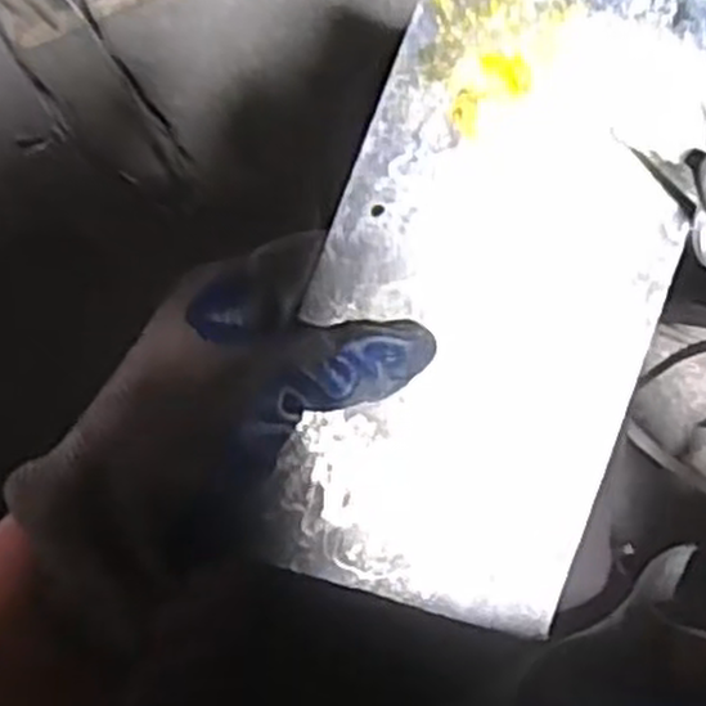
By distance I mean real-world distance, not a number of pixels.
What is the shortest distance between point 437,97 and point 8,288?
0.55m

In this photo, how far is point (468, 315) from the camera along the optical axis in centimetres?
33.2

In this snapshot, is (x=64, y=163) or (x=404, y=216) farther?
(x=64, y=163)

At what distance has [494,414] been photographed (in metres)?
0.33

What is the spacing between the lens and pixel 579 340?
0.34 meters

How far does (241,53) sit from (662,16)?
52.2cm

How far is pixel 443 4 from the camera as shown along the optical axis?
32.5 centimetres

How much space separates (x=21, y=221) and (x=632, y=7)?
1.883 feet

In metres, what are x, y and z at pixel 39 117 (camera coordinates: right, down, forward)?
(-0.239, -0.184, 0.813)

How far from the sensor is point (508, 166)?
13.13 inches

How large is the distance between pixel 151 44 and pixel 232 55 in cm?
6.2

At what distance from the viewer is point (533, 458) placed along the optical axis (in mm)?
335

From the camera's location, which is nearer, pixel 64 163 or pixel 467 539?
pixel 467 539

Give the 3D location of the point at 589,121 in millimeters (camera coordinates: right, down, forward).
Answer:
(84, -82, 335)

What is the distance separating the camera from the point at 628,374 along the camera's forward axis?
0.34 metres

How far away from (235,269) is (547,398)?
0.374 feet

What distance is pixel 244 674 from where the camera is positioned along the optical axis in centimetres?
33.9

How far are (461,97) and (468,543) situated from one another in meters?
0.15

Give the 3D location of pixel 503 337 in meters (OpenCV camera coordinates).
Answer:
(0.053, -0.005, 0.334)

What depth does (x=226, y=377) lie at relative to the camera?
11.64 inches
